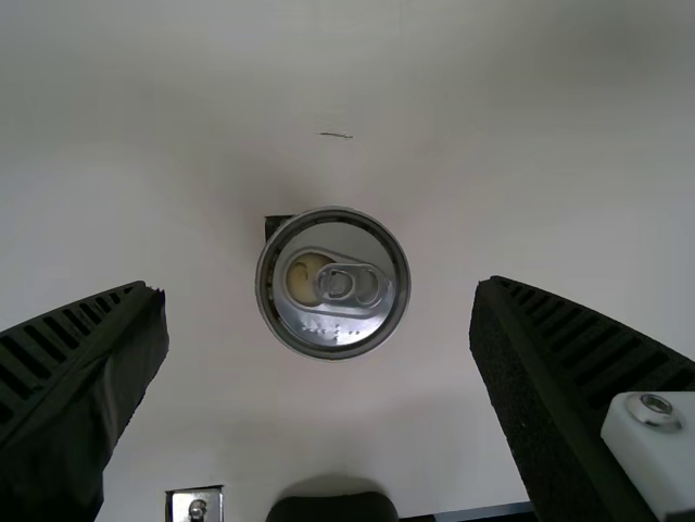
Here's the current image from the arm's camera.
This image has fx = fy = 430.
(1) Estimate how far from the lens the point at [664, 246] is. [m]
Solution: The point at [664, 246] is at a depth of 0.327 metres.
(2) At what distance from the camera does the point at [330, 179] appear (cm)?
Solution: From the lens, the point at [330, 179] is about 30.1 centimetres away.
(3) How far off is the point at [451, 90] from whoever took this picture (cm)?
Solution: The point at [451, 90] lies at roughly 31.0 centimetres from the camera.
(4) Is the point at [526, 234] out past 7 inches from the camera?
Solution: Yes.
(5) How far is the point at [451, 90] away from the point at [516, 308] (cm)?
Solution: Straight-line distance, the point at [451, 90] to the point at [516, 308]: 25.1 centimetres.
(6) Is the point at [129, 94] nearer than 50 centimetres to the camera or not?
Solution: Yes.
